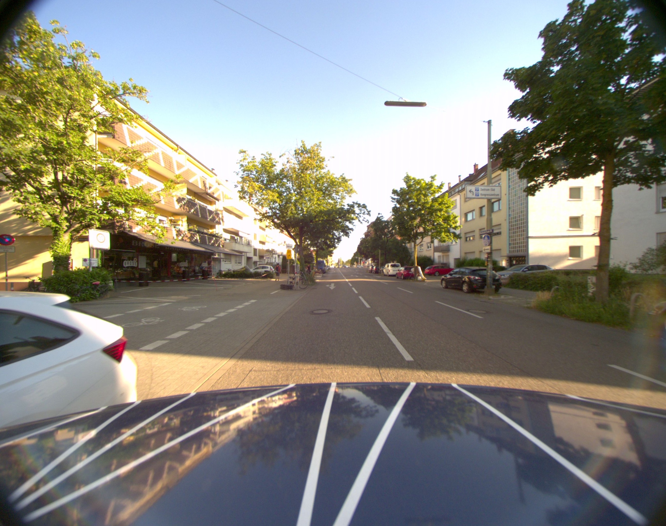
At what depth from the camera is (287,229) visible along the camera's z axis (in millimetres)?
18662

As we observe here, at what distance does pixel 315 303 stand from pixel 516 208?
24666 millimetres

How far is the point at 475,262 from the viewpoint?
28.4 meters

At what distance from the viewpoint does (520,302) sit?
10199 mm

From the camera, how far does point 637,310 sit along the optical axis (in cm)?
615

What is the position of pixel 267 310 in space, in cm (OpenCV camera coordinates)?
(-249, 167, 869)

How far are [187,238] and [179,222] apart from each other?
4.72 feet

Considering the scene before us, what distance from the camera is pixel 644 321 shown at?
5728mm

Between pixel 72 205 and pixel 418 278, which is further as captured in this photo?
pixel 418 278

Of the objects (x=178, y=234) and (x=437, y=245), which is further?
(x=437, y=245)

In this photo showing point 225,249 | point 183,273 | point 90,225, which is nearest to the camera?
point 90,225

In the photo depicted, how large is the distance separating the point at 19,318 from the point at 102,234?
16008mm

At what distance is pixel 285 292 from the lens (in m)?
14.7

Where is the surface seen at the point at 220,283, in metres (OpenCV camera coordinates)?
(-9.57, 1.49, 19.57)

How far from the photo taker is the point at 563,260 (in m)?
21.7

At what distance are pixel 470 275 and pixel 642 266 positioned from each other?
1130cm

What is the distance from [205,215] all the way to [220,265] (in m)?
7.82

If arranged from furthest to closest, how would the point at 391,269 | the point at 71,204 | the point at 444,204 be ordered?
the point at 391,269
the point at 444,204
the point at 71,204

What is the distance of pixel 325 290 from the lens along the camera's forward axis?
51.8 feet

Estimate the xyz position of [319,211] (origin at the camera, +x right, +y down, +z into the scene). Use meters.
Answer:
(-1.18, -4.40, 18.95)

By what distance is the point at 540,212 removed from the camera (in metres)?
21.7

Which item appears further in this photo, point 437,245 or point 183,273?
point 437,245

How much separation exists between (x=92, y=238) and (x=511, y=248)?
32.5 meters
